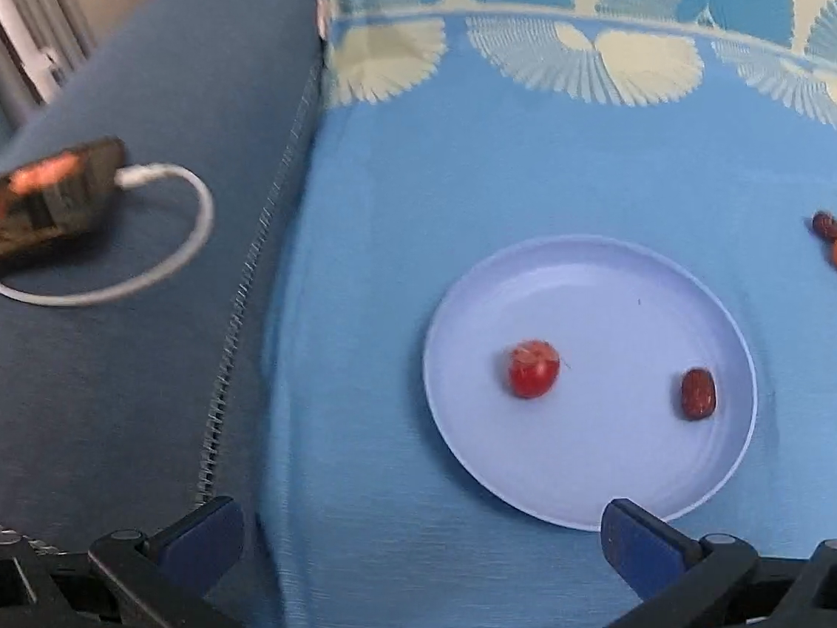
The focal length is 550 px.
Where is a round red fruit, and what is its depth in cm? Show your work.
Pixel: (533, 368)
Edge pixels: (531, 339), (531, 400)
Apparent span = 400 - 339 = 61 px
Physical span ≈ 3.5 cm
Depth = focal length · physical span / apparent span = 550 · 3.5 / 61 = 31.6 cm
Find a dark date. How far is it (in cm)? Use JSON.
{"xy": [827, 225], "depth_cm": 36.8}
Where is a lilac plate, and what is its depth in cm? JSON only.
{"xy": [605, 313], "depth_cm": 35.1}
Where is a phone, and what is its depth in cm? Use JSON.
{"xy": [7, 217], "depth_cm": 20.9}
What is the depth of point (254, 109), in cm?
36.4
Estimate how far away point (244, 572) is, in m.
0.256
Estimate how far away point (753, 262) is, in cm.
37.1
